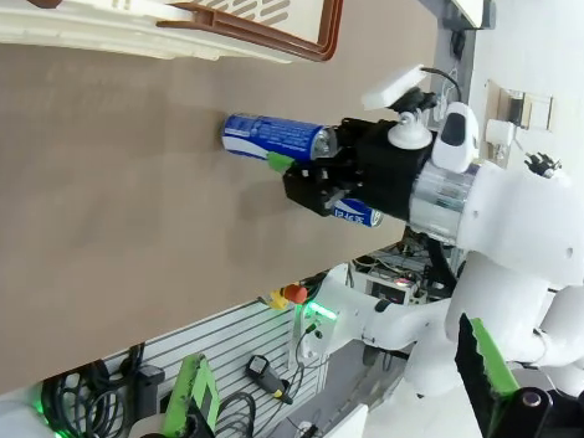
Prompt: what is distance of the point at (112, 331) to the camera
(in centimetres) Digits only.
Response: 47.8

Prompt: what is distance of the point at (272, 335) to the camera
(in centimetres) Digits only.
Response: 101.5

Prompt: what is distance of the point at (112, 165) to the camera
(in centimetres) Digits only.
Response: 43.4

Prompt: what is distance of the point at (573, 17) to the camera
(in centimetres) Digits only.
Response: 350.5

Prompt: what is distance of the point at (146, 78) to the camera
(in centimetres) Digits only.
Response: 44.0

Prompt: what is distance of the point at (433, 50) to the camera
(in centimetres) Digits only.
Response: 105.0

